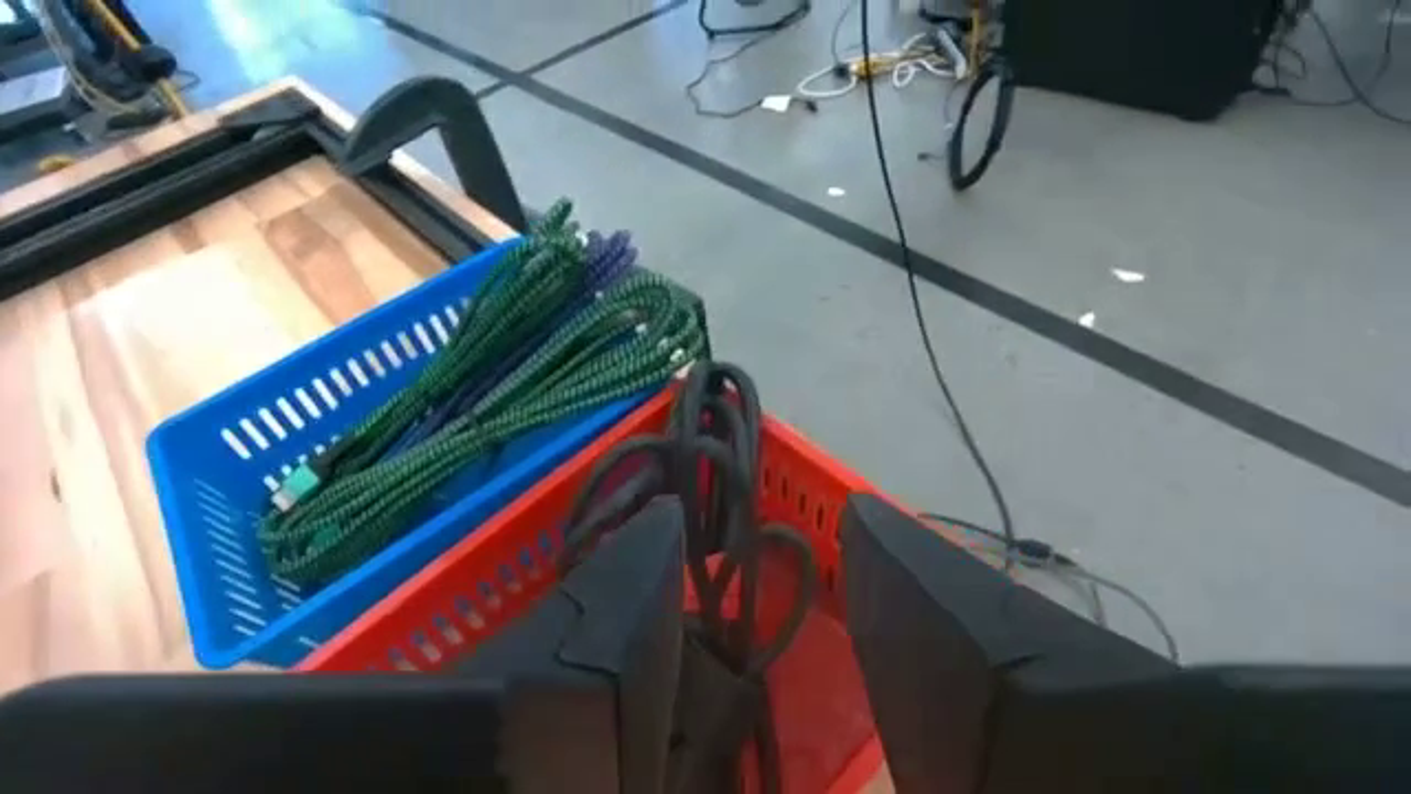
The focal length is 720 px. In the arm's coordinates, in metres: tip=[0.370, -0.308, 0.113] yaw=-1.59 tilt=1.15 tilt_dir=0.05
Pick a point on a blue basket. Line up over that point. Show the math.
Blue basket: pixel (228, 448)
Where the gripper would land: (804, 775)
Offset right in the picture ≈ -0.193 m
Offset up in the picture ≈ 0.104 m
Picture right, in the arm's axes = (cos(yaw), sin(yaw)) = (cos(-1.59), sin(-1.59)) = (-0.019, -1.000)
Picture up, in the arm's axes = (-sin(yaw), cos(yaw)) = (1.000, -0.019)
Move = offset right × picture right + offset up × picture up = -0.193 × (-0.019, -1.000) + 0.104 × (1.000, -0.019) = (0.108, 0.191) m
Target = tip + move = (0.370, -0.308) + (0.108, 0.191) = (0.478, -0.117) m
Distance to move = √(0.108² + 0.191²) = 0.219 m
Lined up before moving (within 0.02 m)? 0.219 ≥ 0.02, so no
